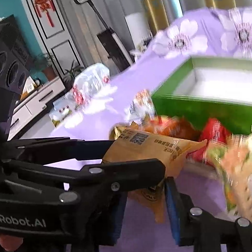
The plastic bag at (92, 80) has a depth from the camera of 87.0 cm.
The camera is separated from the point at (132, 131) by 14.3 cm.
The depth of the point at (203, 34) is 52.1 cm.
The camera's distance to the point at (64, 214) comes out to 4.7 cm.
From the look of it, the point at (213, 64) is 31.5 cm from the camera.
From the lens, the point at (51, 77) is about 208.9 cm away.
The z-distance from the camera to the point at (92, 53) is 207.4 cm.
The image puts the point at (198, 178) at a depth of 17.6 cm.
